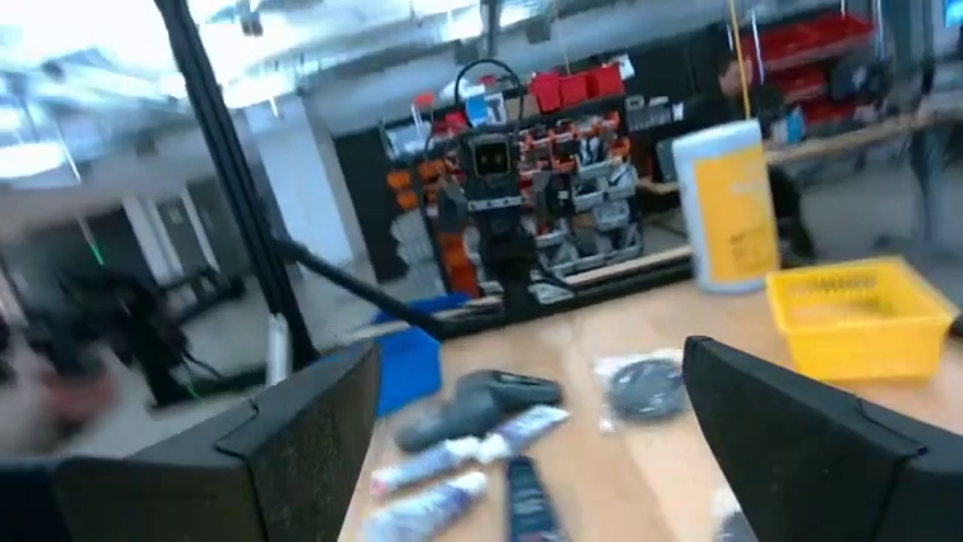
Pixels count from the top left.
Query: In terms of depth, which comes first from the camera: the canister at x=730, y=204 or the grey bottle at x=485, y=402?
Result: The grey bottle.
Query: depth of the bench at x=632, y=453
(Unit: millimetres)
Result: ~405 millimetres.
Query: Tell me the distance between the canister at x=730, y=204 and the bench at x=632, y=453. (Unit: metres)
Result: ~0.371 metres.
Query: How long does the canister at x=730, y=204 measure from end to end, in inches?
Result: ~8.4 inches.
